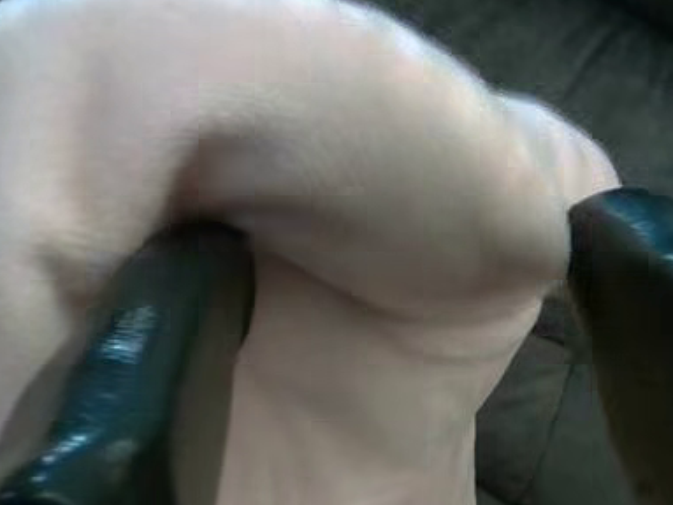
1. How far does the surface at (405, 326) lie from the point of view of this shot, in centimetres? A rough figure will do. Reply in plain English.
The depth of the surface at (405, 326) is 11 centimetres.
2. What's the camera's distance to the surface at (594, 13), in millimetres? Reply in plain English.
In camera coordinates, the surface at (594, 13) has a depth of 418 millimetres.
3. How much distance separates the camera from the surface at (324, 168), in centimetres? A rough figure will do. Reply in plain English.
The distance from the camera to the surface at (324, 168) is 8 centimetres.
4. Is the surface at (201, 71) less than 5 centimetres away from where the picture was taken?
No
